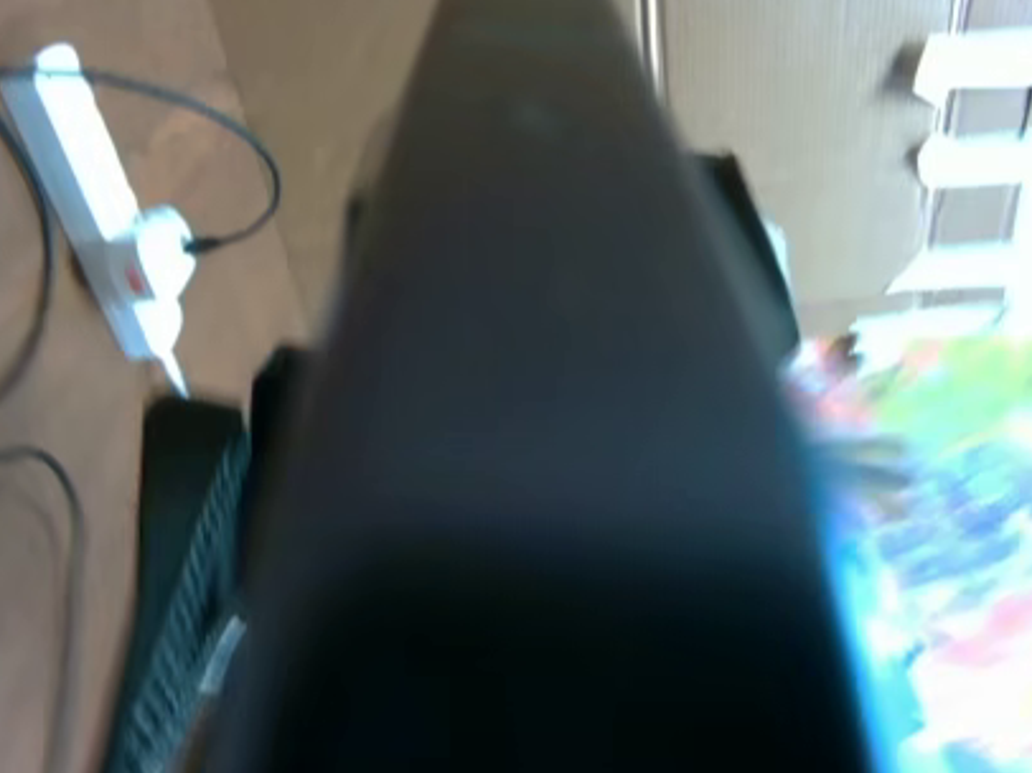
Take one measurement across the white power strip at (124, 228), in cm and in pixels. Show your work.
Actual span ≈ 20.1 cm
Edges: (38, 55), (178, 335)
Apparent span = √((178 − 38)² + (335 − 55)²) = 313 px
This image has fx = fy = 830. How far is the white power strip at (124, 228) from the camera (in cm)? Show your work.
Distance from the camera = focal length × actual span ÷ apparent span = 830 × 20.1 ÷ 313 = 53.3 cm
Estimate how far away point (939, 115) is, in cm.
87.0
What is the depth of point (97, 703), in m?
0.482
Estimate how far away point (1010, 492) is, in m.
1.158
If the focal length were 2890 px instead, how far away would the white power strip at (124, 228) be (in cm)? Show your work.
Distance from the camera = focal length × actual span ÷ apparent span = 2890 × 20.1 ÷ 313 = 185.6 cm
